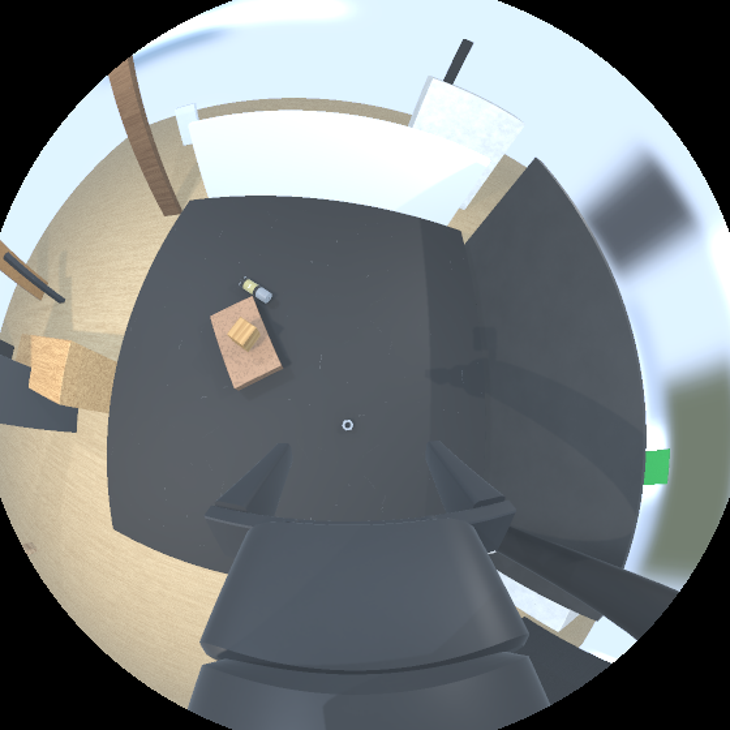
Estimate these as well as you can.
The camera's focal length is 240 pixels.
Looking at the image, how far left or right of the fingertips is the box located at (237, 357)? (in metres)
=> Left by 0.193 m
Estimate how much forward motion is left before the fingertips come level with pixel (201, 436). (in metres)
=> 0.210 m
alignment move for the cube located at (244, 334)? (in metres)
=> Left by 0.169 m, then up by 0.047 m
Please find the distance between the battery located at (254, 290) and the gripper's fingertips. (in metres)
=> 0.382 m
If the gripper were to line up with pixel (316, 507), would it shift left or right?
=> Left
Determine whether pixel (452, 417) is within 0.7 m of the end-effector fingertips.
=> Yep
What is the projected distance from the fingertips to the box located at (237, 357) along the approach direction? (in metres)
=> 0.254 m
